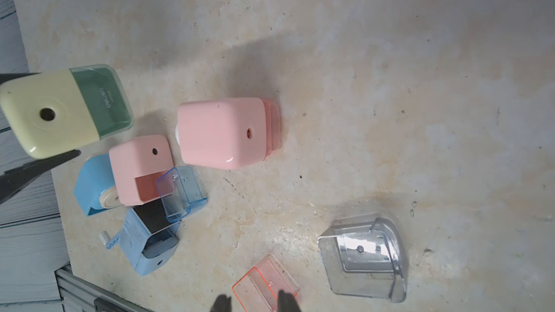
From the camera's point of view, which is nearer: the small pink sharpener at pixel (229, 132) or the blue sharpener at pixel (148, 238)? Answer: The small pink sharpener.
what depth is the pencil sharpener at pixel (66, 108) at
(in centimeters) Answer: 18.5 cm.
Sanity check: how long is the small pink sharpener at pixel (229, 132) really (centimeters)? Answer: 9.6 cm.
